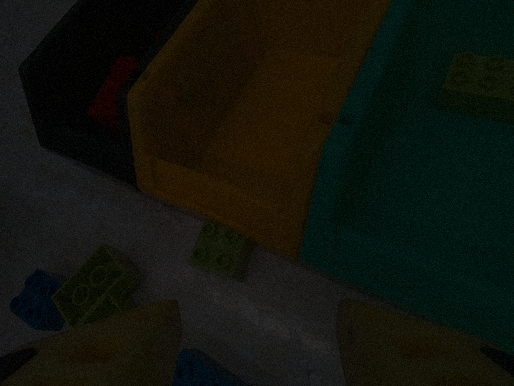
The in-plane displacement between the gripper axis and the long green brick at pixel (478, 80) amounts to 138 mm to the right and 53 mm up.
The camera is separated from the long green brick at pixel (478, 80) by 194 mm.
